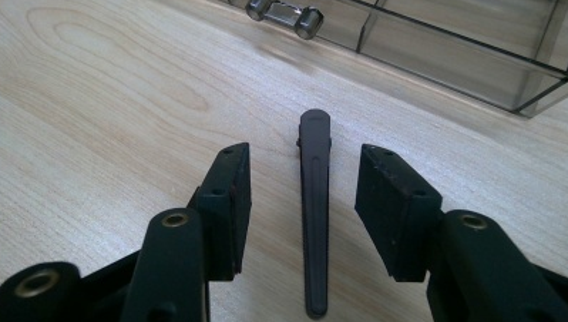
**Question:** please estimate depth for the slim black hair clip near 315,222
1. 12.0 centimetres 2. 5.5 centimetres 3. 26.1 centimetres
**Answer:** 1

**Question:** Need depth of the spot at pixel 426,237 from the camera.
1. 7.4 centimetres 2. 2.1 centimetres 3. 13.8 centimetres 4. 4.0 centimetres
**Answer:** 1

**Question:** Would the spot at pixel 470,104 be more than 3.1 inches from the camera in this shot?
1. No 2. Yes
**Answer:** 2

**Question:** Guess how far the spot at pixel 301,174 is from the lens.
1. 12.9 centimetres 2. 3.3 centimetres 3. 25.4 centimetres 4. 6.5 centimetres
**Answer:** 1

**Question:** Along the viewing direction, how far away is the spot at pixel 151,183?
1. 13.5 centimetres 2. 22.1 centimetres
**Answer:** 1

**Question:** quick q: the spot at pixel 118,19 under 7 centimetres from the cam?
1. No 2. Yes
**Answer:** 1

